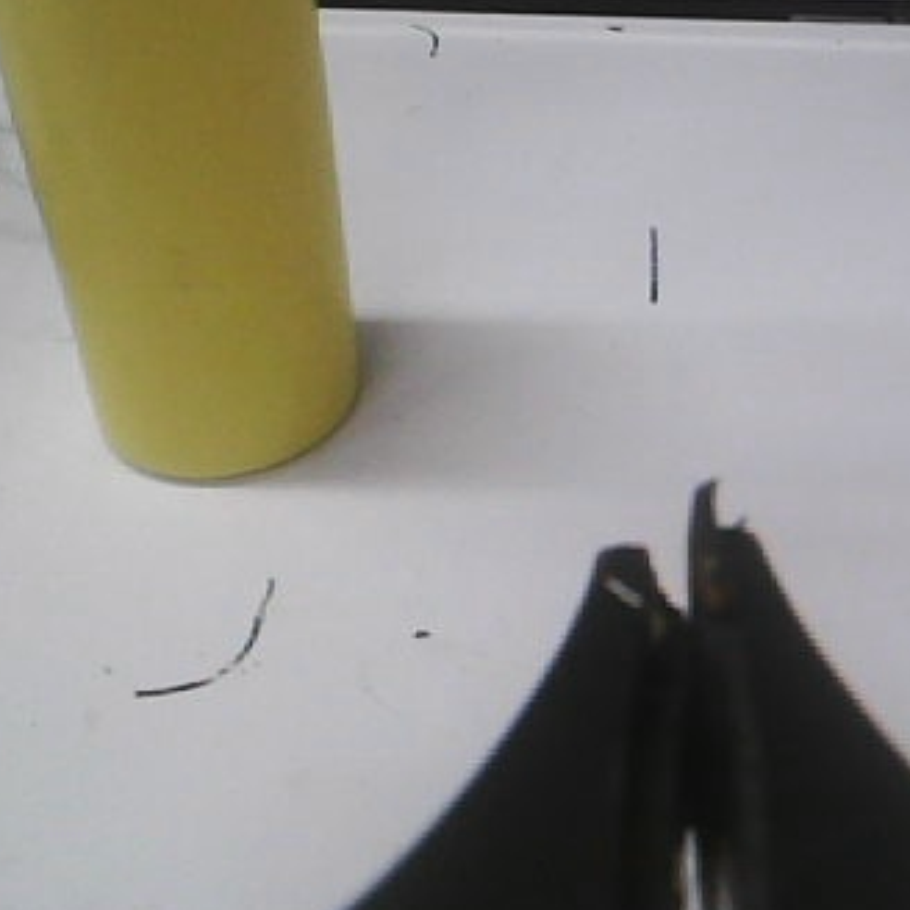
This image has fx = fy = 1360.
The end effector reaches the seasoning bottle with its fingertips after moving 10.0 cm to the left, 0.8 cm up and 15.6 cm forward.
